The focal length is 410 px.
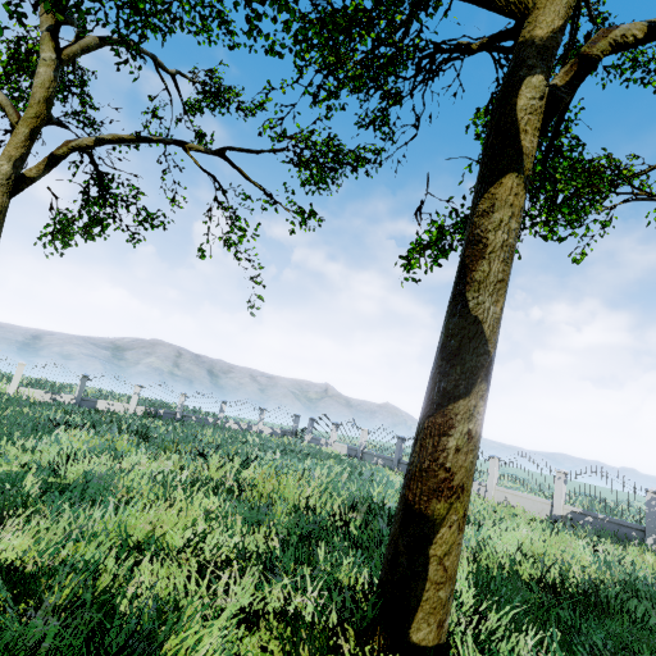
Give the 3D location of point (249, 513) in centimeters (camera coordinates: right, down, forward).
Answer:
(-167, 405, 915)

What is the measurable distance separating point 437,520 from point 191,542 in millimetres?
4236

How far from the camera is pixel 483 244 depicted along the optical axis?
5.34 metres

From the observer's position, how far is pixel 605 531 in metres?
14.8

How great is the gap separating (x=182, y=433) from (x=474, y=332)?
18763 millimetres

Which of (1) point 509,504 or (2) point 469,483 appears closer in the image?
(2) point 469,483

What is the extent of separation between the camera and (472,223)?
18.1ft

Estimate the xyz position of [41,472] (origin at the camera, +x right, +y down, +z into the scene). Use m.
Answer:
(-6.84, 3.49, 10.51)

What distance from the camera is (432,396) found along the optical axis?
17.1 ft

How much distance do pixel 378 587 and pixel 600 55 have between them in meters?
8.82

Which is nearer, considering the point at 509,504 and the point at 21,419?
the point at 21,419

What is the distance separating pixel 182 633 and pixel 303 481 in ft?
22.0

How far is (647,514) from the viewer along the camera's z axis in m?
13.8

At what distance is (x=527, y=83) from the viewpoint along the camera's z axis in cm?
564

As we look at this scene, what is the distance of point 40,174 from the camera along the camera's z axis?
60.8 feet

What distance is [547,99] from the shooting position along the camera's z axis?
601cm

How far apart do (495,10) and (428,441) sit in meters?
7.62

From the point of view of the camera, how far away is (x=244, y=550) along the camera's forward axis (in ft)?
20.4

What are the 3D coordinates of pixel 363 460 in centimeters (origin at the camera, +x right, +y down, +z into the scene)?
(238, 846, 2602)

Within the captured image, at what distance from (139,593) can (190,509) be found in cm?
311

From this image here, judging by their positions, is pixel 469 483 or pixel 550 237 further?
pixel 550 237

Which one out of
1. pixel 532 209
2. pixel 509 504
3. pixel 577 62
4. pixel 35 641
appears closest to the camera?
pixel 35 641

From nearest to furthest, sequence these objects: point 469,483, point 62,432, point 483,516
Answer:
point 469,483, point 483,516, point 62,432
